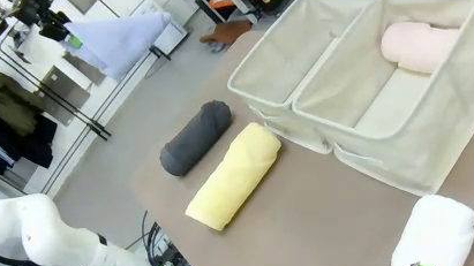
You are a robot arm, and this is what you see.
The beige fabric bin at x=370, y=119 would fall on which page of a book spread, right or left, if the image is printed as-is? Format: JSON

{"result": "right"}

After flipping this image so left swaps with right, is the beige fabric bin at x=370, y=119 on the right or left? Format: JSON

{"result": "left"}

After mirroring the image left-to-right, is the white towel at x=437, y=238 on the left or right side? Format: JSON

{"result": "left"}

